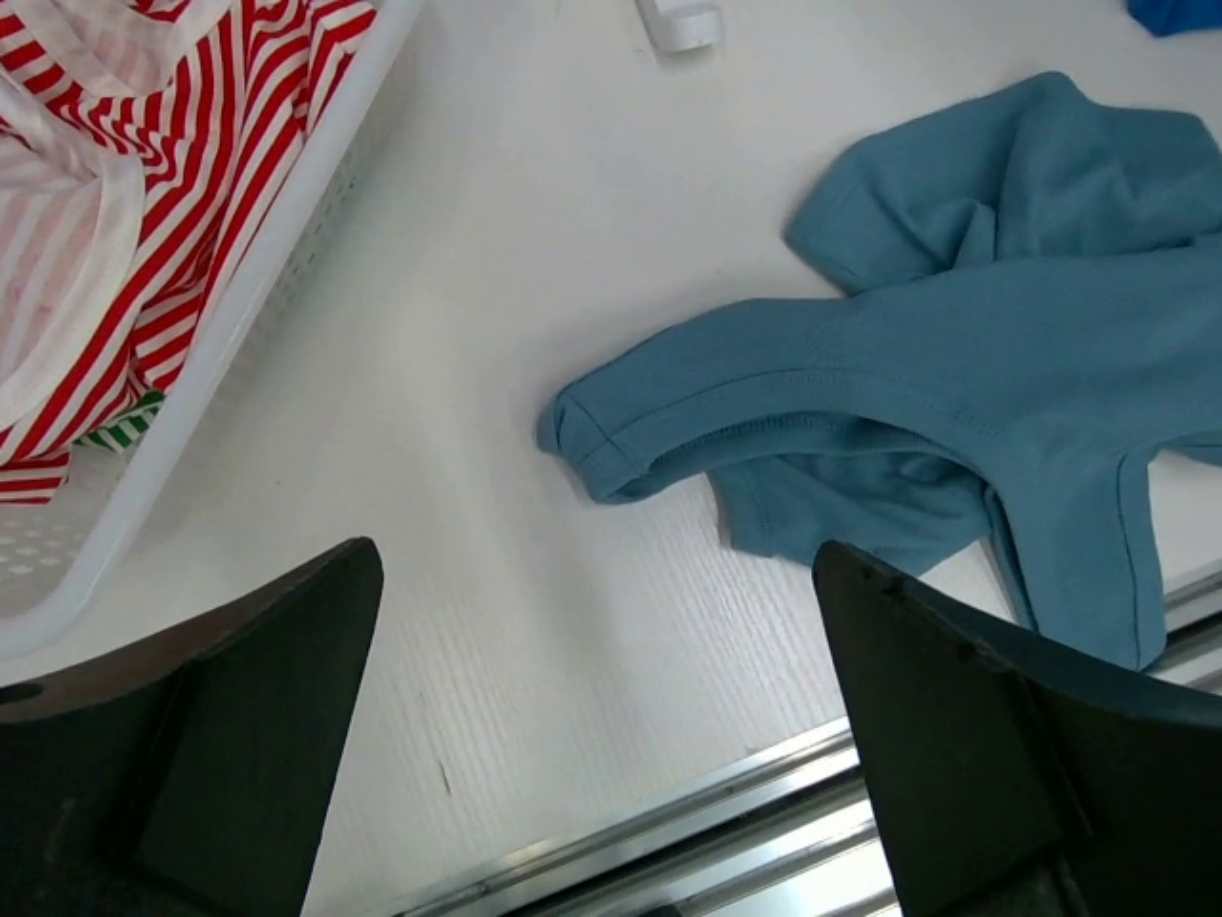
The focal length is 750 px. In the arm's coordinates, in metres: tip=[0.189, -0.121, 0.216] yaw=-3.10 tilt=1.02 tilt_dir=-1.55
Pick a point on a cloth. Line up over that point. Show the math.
Cloth: pixel (210, 90)
Where the gripper would land: (591, 574)
Gap right in the image ≈ -0.150 m
Gap up in the image ≈ 0.179 m
Image right, in the arm's axes = (cos(yaw), sin(yaw)) = (cos(-3.10), sin(-3.10)) = (-0.999, -0.042)
Image up, in the arm's axes = (-sin(yaw), cos(yaw)) = (0.042, -0.999)
Move = gap right · image right + gap up · image up = -0.150 · (-0.999, -0.042) + 0.179 · (0.042, -0.999) = (0.157, -0.173) m
Target = tip + move = (0.189, -0.121) + (0.157, -0.173) = (0.346, -0.294) m
Length of the move = √(0.157² + (-0.173)²) = 0.234 m
Lined up already (within 0.02 m)? 0.234 ≥ 0.02, so no
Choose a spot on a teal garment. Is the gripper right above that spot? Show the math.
Teal garment: pixel (1020, 239)
Where the gripper would land: (591, 574)
Gap right in the image ≈ 0.198 m
Gap up in the image ≈ 0.157 m
Image right, in the arm's axes = (cos(yaw), sin(yaw)) = (cos(-3.10), sin(-3.10)) = (-0.999, -0.042)
Image up, in the arm's axes = (-sin(yaw), cos(yaw)) = (0.042, -0.999)
Move = gap right · image right + gap up · image up = 0.198 · (-0.999, -0.042) + 0.157 · (0.042, -0.999) = (-0.191, -0.165) m
Target = tip + move = (0.189, -0.121) + (-0.191, -0.165) = (-0.002, -0.286) m
Length of the move = √((-0.191)² + (-0.165)²) = 0.252 m
Lined up (within 0.02 m)? 0.252 ≥ 0.02, so no
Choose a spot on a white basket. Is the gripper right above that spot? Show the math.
White basket: pixel (62, 545)
Where the gripper would land: (591, 574)
Gap right in the image ≈ -0.223 m
Gap up in the image ≈ 0.009 m
Image right, in the arm's axes = (cos(yaw), sin(yaw)) = (cos(-3.10), sin(-3.10)) = (-0.999, -0.042)
Image up, in the arm's axes = (-sin(yaw), cos(yaw)) = (0.042, -0.999)
Move = gap right · image right + gap up · image up = -0.223 · (-0.999, -0.042) + 0.009 · (0.042, -0.999) = (0.223, 0.000) m
Target = tip + move = (0.189, -0.121) + (0.223, 0.000) = (0.412, -0.121) m
Length of the move = √(0.223² + 0.000²) = 0.223 m
Lined up (within 0.02 m)? 0.223 ≥ 0.02, so no
